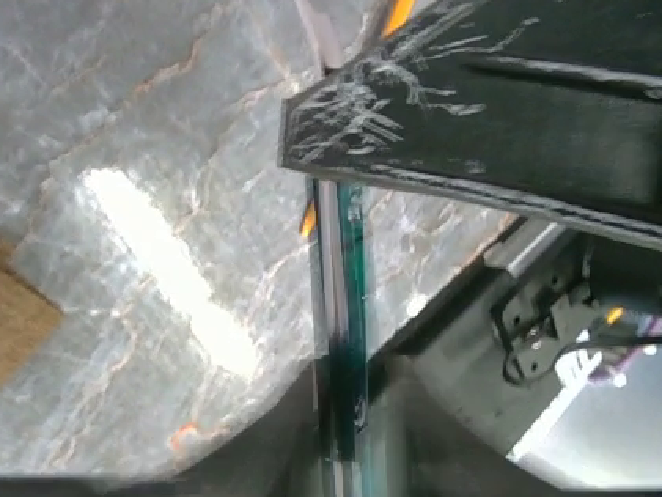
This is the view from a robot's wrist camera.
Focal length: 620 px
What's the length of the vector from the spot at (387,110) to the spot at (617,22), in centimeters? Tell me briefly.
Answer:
roughly 4.0 centimetres
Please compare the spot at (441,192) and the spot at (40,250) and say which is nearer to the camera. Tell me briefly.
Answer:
The spot at (441,192), by the look of it.
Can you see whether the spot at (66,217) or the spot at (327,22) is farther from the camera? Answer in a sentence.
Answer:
The spot at (327,22) is deeper.
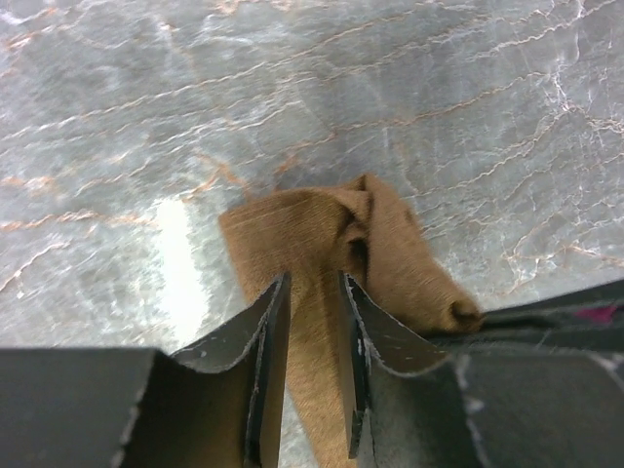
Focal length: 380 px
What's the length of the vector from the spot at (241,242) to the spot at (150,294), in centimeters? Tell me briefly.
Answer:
roughly 5.5 centimetres
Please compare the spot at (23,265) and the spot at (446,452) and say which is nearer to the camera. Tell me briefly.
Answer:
The spot at (446,452), by the look of it.
